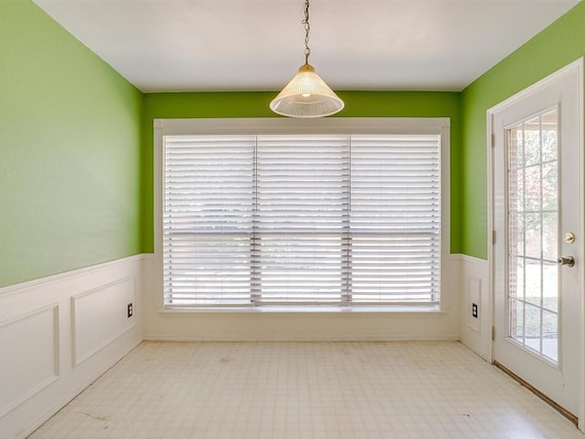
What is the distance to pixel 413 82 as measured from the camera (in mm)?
3051

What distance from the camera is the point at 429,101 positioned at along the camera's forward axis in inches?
127

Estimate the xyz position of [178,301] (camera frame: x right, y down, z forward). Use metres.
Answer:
(-1.15, 0.83, 3.37)

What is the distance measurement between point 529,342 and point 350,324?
1.50 metres

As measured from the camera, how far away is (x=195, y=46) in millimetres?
2459

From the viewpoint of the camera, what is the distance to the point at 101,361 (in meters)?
2.67

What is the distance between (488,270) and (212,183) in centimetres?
268

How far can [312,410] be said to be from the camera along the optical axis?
2.12m

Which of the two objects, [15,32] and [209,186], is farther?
[209,186]

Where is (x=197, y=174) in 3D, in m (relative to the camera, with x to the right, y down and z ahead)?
(-0.95, -0.45, 3.32)

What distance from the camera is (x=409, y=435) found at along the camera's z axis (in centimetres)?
187

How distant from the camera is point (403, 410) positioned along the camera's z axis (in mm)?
2102

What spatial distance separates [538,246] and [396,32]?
1791mm

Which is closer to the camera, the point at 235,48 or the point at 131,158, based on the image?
the point at 235,48

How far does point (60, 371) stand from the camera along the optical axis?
87.3 inches

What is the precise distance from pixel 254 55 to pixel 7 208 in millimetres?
1893

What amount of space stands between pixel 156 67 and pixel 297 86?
5.90ft

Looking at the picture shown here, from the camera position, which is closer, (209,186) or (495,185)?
(495,185)

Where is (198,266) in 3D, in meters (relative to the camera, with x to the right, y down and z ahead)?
(-0.94, 0.48, 3.35)

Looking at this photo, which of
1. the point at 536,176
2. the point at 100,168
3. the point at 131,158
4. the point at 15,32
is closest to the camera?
the point at 15,32

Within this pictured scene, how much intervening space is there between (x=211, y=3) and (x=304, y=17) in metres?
0.57

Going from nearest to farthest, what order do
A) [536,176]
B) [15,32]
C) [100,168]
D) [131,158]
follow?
[15,32] → [536,176] → [100,168] → [131,158]

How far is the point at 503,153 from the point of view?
103 inches
